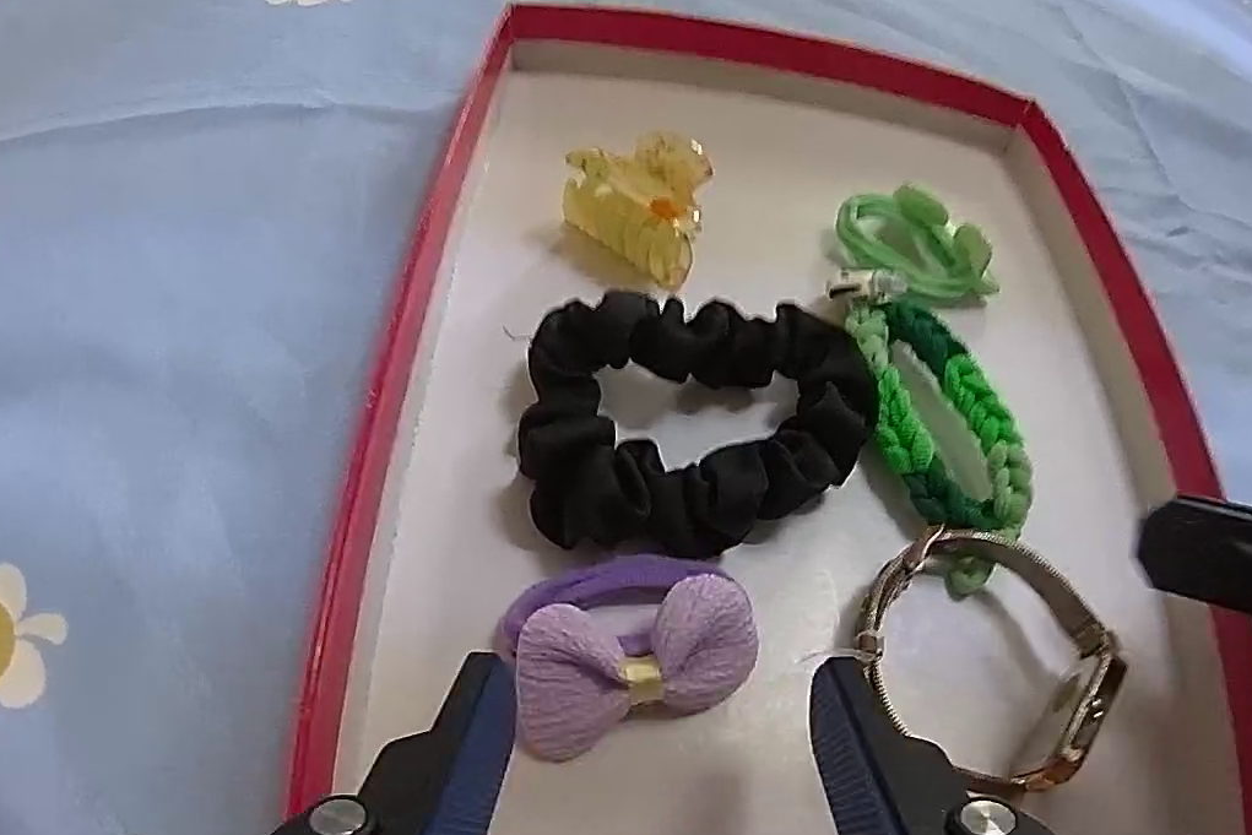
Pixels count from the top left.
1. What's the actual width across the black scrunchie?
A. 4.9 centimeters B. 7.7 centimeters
B. 7.7 centimeters
